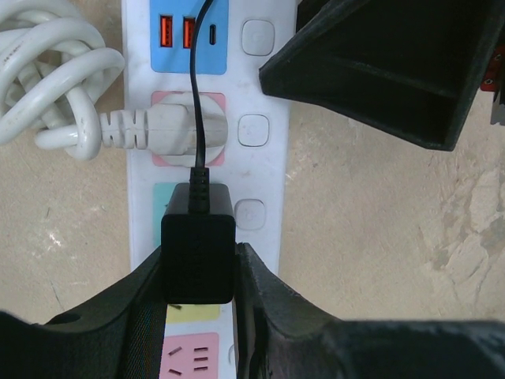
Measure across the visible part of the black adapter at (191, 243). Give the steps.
Physical size ≈ 2.5 cm
Edge pixels: (162, 243), (235, 243)
Size in the image = 235 - 162 = 73 px
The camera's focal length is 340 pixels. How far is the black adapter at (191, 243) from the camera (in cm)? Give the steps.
Distance = focal length × physical size / size in the image = 340 × 2.5 / 73 = 11.6 cm
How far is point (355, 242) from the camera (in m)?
0.223
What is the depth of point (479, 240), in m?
0.241
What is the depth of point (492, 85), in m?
0.116
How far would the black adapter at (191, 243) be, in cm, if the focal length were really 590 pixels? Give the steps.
Distance = focal length × physical size / size in the image = 590 × 2.5 / 73 = 20.2 cm
